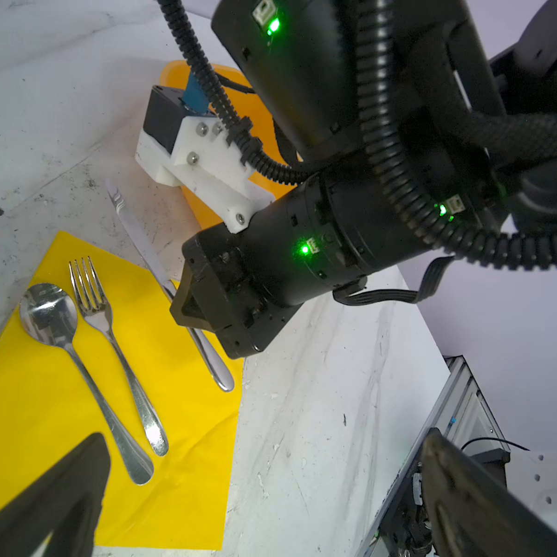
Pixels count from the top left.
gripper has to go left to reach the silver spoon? yep
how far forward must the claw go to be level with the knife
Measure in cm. 15.5 cm
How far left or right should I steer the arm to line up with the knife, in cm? left by 4.4 cm
